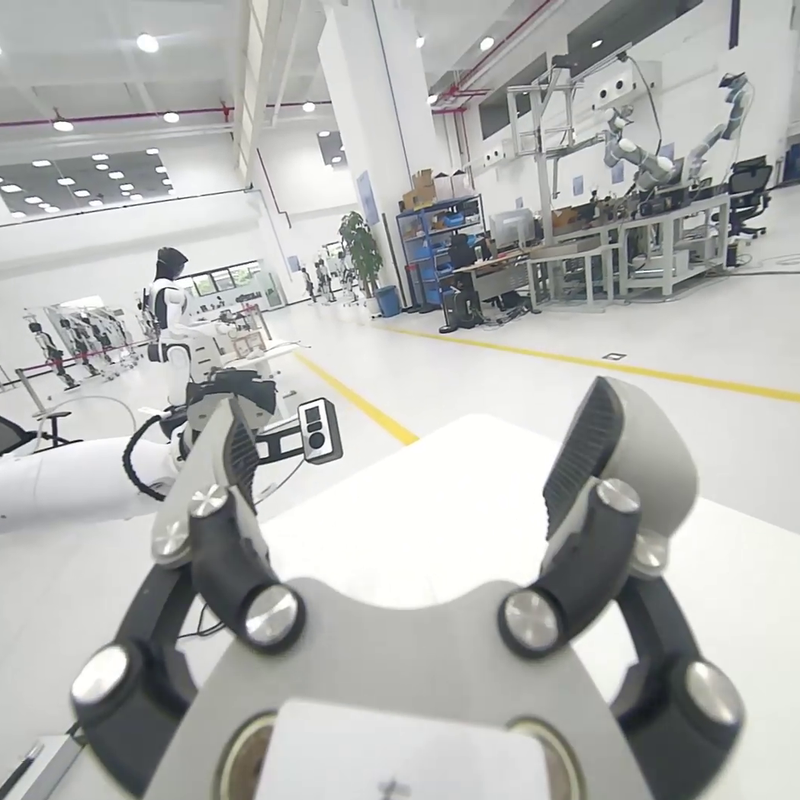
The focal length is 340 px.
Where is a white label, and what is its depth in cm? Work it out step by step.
Location: (329, 753)
Edge pixels: (268, 752), (542, 752)
Size in the image = 542 − 268 = 274 px
Physical size ≈ 3.4 cm
Depth = focal length × physical size ÷ size in the image = 340 × 3.4 ÷ 274 = 4.2 cm
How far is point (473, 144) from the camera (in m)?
6.527
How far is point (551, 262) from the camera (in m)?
4.183
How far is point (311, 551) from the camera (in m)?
0.557
